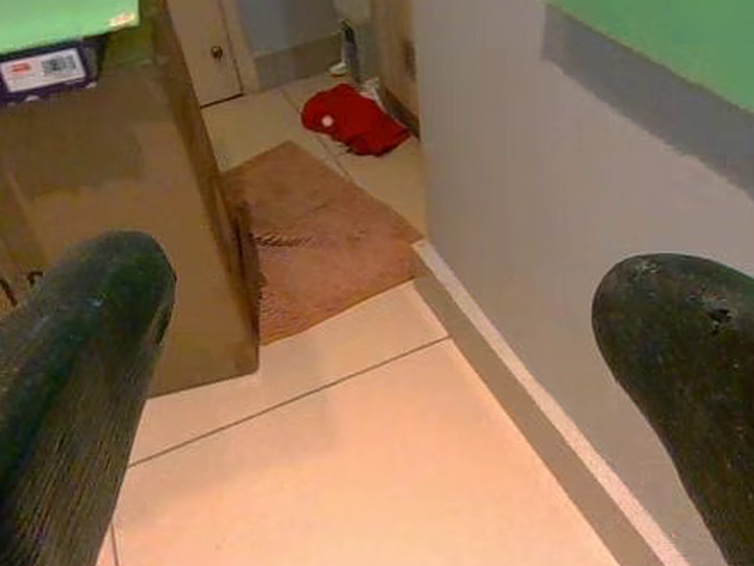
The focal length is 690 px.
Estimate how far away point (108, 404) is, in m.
0.08
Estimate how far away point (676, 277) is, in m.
0.09
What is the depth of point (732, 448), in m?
0.07
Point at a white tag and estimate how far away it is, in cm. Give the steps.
Location: (60, 65)
Edge pixels: (3, 79), (81, 62)
Span in pixels = sqrt((81 - 3)^2 + (79 - 62)^2) = 80 px
Physical span ≈ 7.7 cm
Distance from the camera = focal length * physical span / span in pixels = 690 * 7.7 / 80 = 66.4 cm
